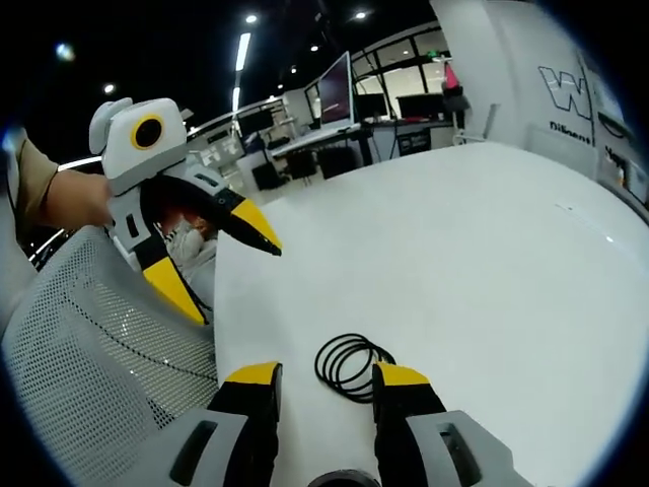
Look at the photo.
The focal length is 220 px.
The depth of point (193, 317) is 9.9 cm.
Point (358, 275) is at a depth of 21.6 cm.
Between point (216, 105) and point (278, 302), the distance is 479.3 cm.
